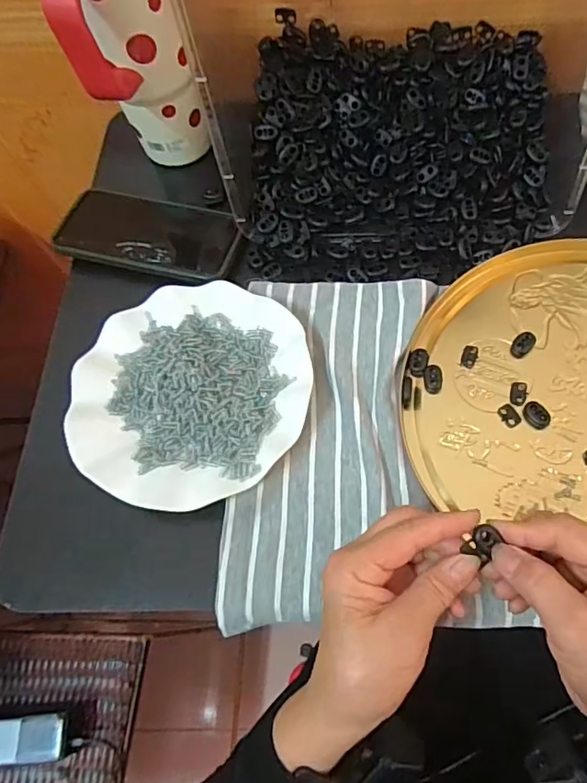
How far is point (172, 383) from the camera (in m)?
0.41
